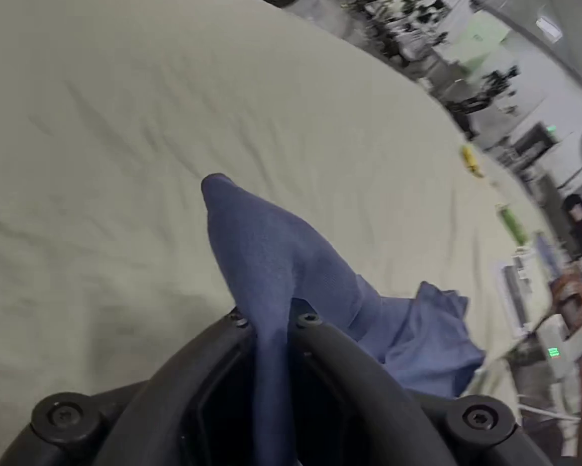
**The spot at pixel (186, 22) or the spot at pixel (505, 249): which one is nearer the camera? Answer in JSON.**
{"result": "spot at pixel (186, 22)"}

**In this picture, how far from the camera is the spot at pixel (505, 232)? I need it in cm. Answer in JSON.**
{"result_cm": 79.2}

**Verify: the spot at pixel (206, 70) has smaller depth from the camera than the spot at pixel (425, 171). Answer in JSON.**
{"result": true}

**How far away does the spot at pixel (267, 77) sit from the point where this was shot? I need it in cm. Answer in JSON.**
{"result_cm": 46.0}

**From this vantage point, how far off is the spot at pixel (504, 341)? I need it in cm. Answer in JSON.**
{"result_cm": 47.3}

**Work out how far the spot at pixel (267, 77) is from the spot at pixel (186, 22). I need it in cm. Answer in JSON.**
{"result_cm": 20.1}

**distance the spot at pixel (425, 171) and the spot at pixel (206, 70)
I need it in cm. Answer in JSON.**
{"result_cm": 53.4}

